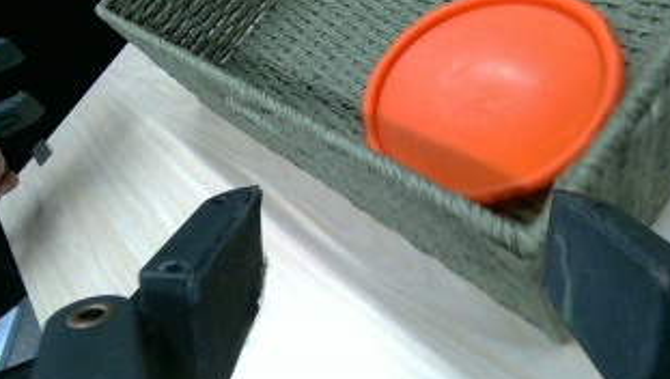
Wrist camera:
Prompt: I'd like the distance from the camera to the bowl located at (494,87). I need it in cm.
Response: 27.0 cm.

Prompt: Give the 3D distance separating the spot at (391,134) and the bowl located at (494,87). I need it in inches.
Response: 2.7 in.

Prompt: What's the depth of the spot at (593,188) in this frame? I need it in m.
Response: 0.118 m.

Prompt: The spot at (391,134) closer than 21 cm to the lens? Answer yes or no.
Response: No.

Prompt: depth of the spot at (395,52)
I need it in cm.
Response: 31.0 cm.

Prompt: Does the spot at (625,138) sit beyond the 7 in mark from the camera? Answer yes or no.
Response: No.

